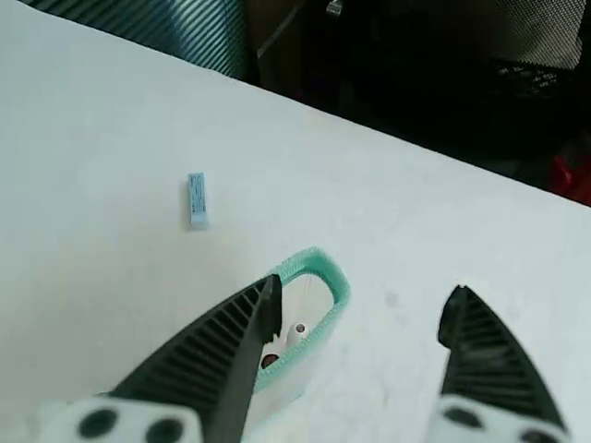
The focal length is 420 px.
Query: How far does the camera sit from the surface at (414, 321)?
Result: 377 mm.
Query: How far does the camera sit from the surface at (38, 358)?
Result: 349 mm.
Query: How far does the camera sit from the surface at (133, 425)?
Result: 72 mm.
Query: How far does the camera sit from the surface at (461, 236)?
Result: 419 mm.
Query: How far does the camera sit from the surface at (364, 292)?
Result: 388 mm.
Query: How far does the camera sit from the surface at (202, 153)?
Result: 456 mm.
